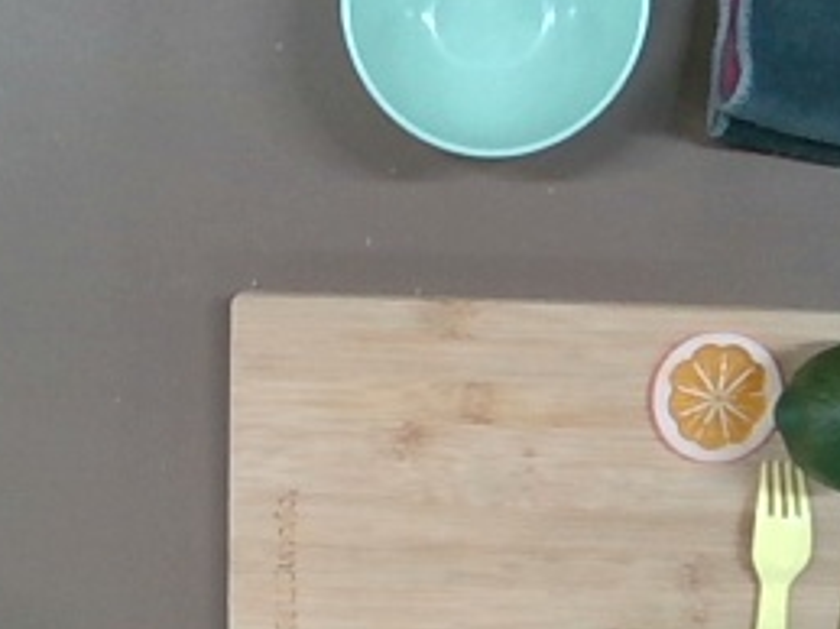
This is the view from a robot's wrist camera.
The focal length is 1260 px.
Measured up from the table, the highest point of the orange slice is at 1.9 cm.
